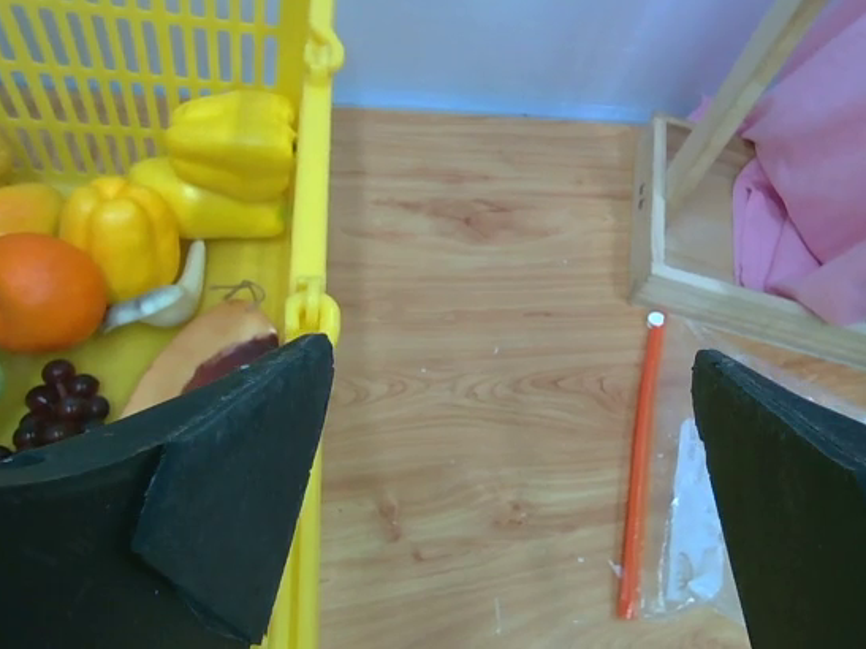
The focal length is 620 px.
**Is the gripper going to be short of the orange-yellow fruit at (49, 284) even after moving 200 millimetres in the direction it points?**
no

**what's the side-to-side gap from the fingers to the orange-yellow fruit at (49, 284)**
279 millimetres to the left

**Need to know: does aligning with the yellow pepper at (116, 220) require a leftward move of the jaws?**
yes

**how far ahead of the gripper tips is the yellow pepper at (116, 220) along its axis**
201 millimetres

